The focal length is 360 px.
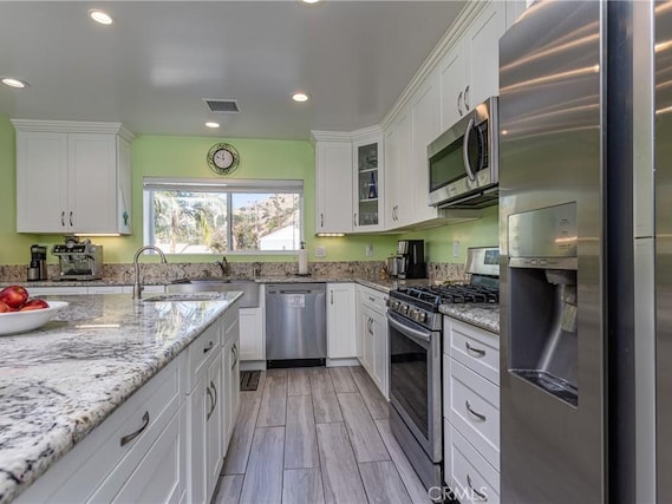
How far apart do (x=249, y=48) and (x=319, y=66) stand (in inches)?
19.1

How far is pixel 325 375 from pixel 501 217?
106 inches

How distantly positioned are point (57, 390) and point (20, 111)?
386 centimetres

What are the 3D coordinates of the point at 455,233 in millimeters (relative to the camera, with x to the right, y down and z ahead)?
(974, -153, 2903)

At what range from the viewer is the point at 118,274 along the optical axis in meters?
3.95

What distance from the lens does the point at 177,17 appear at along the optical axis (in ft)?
6.48

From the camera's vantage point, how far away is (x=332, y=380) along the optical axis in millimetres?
3282

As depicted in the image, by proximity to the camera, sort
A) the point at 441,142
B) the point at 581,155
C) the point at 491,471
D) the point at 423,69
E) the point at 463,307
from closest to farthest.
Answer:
1. the point at 581,155
2. the point at 491,471
3. the point at 463,307
4. the point at 441,142
5. the point at 423,69

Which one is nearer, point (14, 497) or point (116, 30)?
point (14, 497)

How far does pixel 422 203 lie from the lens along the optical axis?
263cm

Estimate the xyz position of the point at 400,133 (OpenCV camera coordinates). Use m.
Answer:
(0.57, -1.02, 3.10)

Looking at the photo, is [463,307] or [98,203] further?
[98,203]

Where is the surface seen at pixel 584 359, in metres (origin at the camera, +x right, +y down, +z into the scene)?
(0.57, 0.25, 0.81)

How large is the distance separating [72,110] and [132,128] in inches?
21.4

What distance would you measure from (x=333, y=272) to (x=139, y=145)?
2.57m

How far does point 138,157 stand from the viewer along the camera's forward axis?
13.1 feet

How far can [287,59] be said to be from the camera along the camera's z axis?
2.41 m

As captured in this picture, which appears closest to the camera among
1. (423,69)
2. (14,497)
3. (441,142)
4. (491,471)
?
(14,497)

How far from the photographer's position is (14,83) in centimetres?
276

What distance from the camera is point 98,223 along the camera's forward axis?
12.0 ft

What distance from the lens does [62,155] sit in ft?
11.9

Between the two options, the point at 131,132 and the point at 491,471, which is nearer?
the point at 491,471

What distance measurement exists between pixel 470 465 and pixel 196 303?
1458mm
